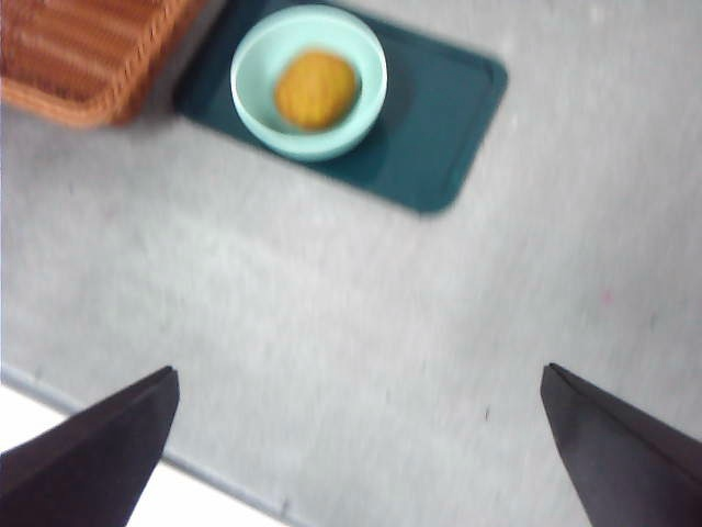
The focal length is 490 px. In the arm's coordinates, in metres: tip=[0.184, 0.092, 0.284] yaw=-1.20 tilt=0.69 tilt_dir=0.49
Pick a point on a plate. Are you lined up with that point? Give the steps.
Plate: pixel (439, 122)
Where the gripper would land if lowered vertically: (390, 408)
Error right in the picture ≈ 0.045 m
Error up in the picture ≈ 0.238 m
Picture right, in the arm's axes = (cos(yaw), sin(yaw)) = (cos(-1.20), sin(-1.20)) = (0.362, -0.932)
Picture up, in the arm's axes = (-sin(yaw), cos(yaw)) = (0.932, 0.362)
Move = error right × picture right + error up × picture up = 0.045 × (0.362, -0.932) + 0.238 × (0.932, 0.362) = (0.238, 0.044) m
New position = tip + move = (0.184, 0.092) + (0.238, 0.044) = (0.422, 0.136) m
Length of the move = √(0.238² + 0.044²) = 0.242 m
Lined up (within 0.02 m)? 0.242 ≥ 0.02, so no
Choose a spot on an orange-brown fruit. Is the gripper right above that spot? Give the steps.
Orange-brown fruit: pixel (316, 90)
Where the gripper would land if lowered vertically: (390, 408)
Error right in the picture ≈ -0.054 m
Error up in the picture ≈ 0.237 m
Picture right, in the arm's axes = (cos(yaw), sin(yaw)) = (cos(-1.20), sin(-1.20)) = (0.362, -0.932)
Picture up, in the arm's axes = (-sin(yaw), cos(yaw)) = (0.932, 0.362)
Move = error right × picture right + error up × picture up = -0.054 × (0.362, -0.932) + 0.237 × (0.932, 0.362) = (0.201, 0.136) m
New position = tip + move = (0.184, 0.092) + (0.201, 0.136) = (0.385, 0.228) m
Length of the move = √(0.201² + 0.136²) = 0.243 m
Lined up (within 0.02 m)? 0.243 ≥ 0.02, so no
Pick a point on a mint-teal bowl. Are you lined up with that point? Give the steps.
Mint-teal bowl: pixel (255, 66)
Where the gripper would land if lowered vertically: (390, 408)
Error right in the picture ≈ -0.104 m
Error up in the picture ≈ 0.260 m
Picture right, in the arm's axes = (cos(yaw), sin(yaw)) = (cos(-1.20), sin(-1.20)) = (0.362, -0.932)
Picture up, in the arm's axes = (-sin(yaw), cos(yaw)) = (0.932, 0.362)
Move = error right × picture right + error up × picture up = -0.104 × (0.362, -0.932) + 0.260 × (0.932, 0.362) = (0.205, 0.191) m
New position = tip + move = (0.184, 0.092) + (0.205, 0.191) = (0.389, 0.283) m
Length of the move = √(0.205² + 0.191²) = 0.280 m
Lined up (within 0.02 m)? 0.280 ≥ 0.02, so no
